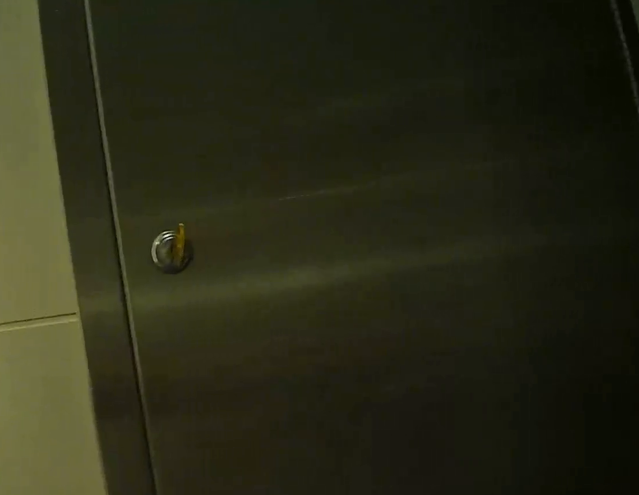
- Depth of the small brass key at pixel (179, 246) from the viewer? Roughly is fine.
- Approximately 292 millimeters.
- distance from the small brass key at pixel (179, 246) to the spot at (441, 294)? Roughly is fine.
- Approximately 160 millimeters.
- Compared with the spot at (449, 183), is the spot at (255, 186) closer to the camera?
- Yep.
- The spot at (11, 166) from the spot at (69, 203), distance? Roughly is fine.
- Approximately 36 millimeters.
